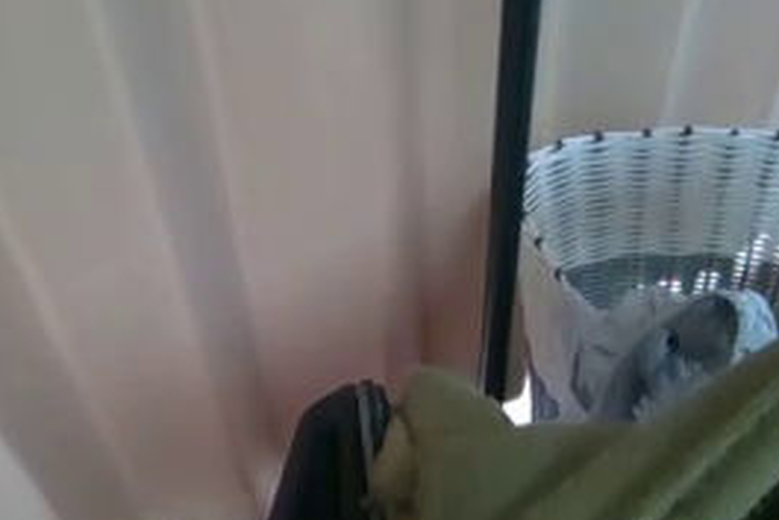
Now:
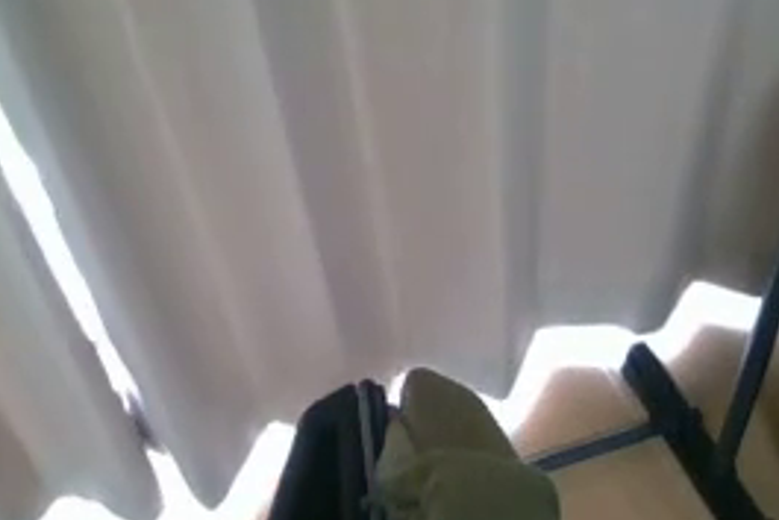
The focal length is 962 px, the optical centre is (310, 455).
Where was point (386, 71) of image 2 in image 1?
[58, 286]
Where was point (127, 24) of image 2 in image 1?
out of view
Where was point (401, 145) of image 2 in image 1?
[92, 348]
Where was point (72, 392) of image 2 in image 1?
out of view
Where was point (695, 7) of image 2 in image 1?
[361, 176]
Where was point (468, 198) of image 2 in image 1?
[175, 384]
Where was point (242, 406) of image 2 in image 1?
out of view
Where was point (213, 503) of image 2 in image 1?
out of view
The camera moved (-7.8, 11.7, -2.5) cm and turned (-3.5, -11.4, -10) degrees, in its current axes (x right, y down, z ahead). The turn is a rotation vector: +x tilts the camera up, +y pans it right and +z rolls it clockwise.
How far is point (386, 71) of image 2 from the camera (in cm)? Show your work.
In image 1: (58, 286)
Lens distortion: small
With the camera's turn undone = (58, 286) rotated by (3.5, 11.4, 10) degrees = (289, 206)
Shift in y = 206 - 71 = 135 px
Pixels from centre = 206 - 455 = -249 px
Depth = (focal length × move down - pixels from centre × move ahead) / shift = (962 × 11.7 - (-249) × (-2.5)) / 135 = (11255.4 - 622.5) / 135 = 10632.9 / 135 = 78.8 cm
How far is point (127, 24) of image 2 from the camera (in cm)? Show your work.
In image 1: out of view, so can't triangulate
Estimated depth ≈ 69.0 cm
